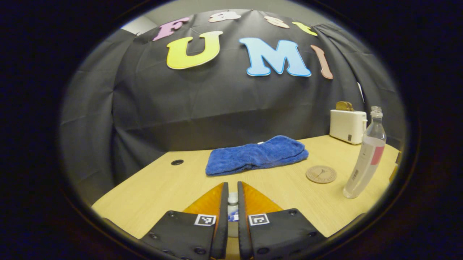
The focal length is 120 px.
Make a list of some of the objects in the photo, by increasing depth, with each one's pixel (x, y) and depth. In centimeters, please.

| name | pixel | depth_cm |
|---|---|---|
| round wooden coaster | [317, 174] | 24.2 |
| blue towel | [279, 150] | 39.7 |
| blue letter M | [258, 50] | 47.6 |

